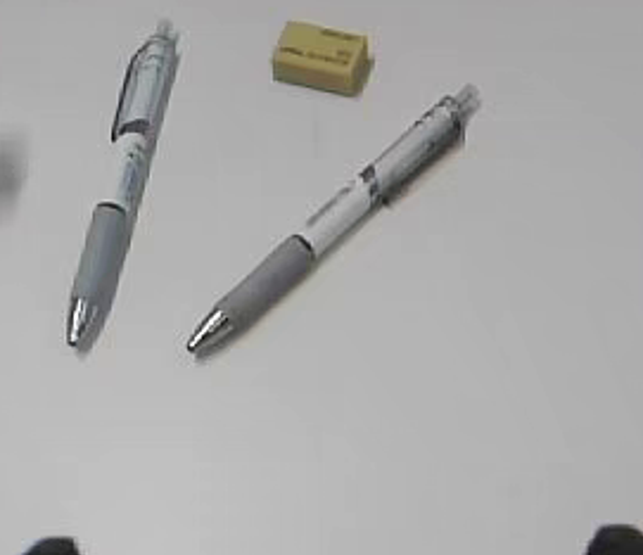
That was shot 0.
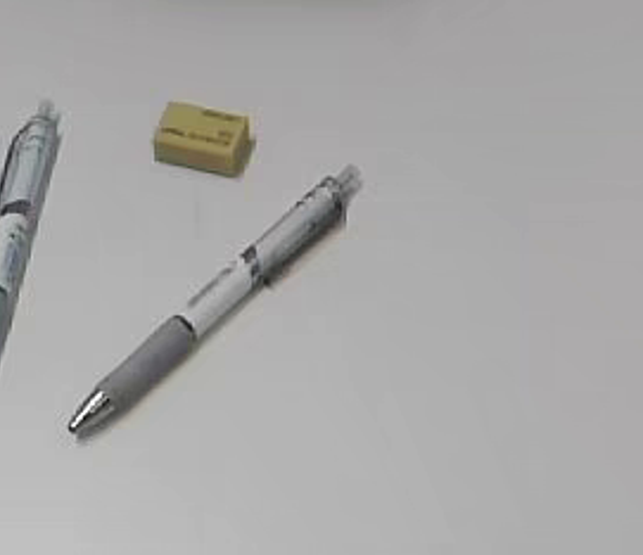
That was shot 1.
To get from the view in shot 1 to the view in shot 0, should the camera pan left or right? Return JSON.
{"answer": "left"}
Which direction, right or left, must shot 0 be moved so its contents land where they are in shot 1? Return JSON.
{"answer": "left"}
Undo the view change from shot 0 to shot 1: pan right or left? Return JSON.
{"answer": "left"}
